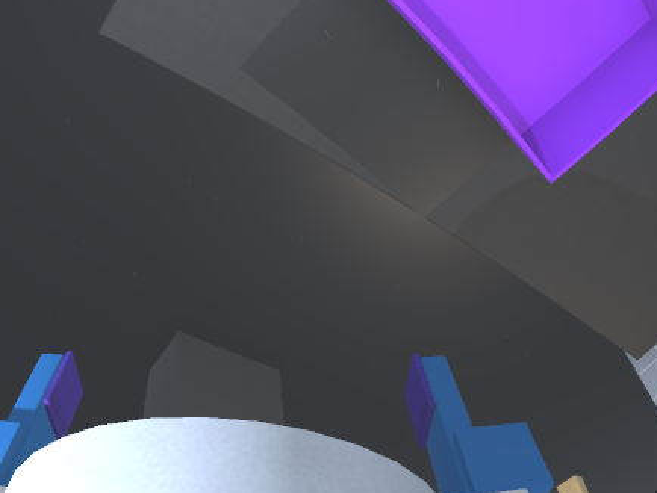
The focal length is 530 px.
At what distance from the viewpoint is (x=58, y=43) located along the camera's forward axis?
43.05 inches

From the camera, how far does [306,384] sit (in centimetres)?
193.1

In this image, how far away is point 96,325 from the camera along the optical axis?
163.8 centimetres

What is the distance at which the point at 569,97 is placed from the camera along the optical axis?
44.6 centimetres

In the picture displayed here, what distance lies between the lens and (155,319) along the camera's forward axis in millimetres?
1651

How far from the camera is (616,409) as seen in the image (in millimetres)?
2412

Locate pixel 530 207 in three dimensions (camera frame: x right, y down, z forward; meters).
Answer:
(0.210, -0.040, 0.529)

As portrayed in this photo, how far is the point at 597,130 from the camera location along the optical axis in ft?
1.32

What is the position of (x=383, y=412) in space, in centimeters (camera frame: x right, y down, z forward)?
(23.0, 67.2, 209.9)

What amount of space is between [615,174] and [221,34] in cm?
42.0

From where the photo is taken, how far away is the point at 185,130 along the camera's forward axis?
1285mm

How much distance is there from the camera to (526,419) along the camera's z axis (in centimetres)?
230.6

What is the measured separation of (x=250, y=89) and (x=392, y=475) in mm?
394

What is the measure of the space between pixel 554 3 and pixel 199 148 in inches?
41.80

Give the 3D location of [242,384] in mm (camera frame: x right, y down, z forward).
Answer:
(-277, 453, 1691)
